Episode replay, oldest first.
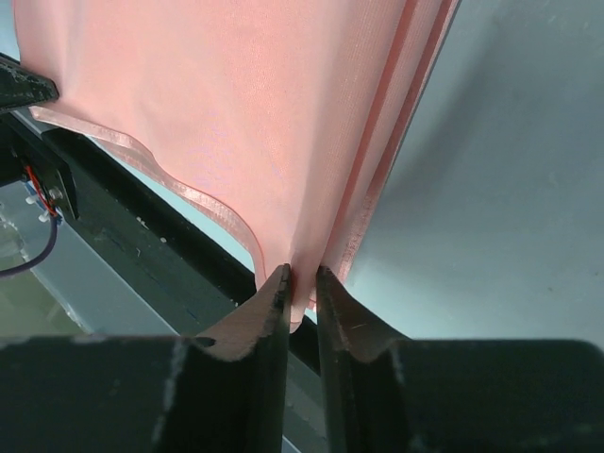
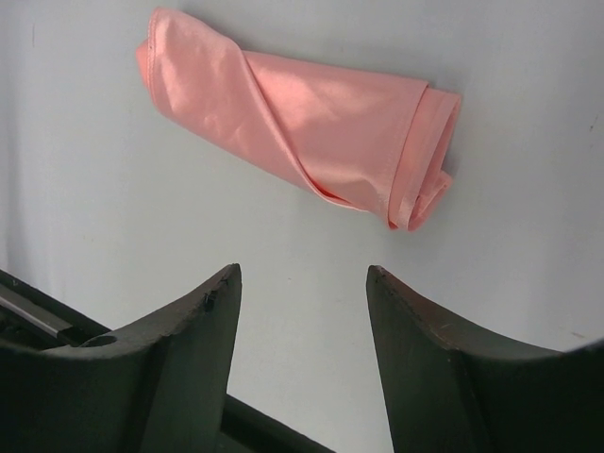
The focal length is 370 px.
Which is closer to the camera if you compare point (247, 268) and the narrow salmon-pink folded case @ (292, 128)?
The narrow salmon-pink folded case @ (292, 128)
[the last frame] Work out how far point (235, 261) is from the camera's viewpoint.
335 millimetres
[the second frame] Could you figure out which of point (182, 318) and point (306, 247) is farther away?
Point (306, 247)
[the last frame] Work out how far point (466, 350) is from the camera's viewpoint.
67 millimetres
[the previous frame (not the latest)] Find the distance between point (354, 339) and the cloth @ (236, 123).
121 millimetres
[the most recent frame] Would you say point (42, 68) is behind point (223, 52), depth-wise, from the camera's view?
Yes
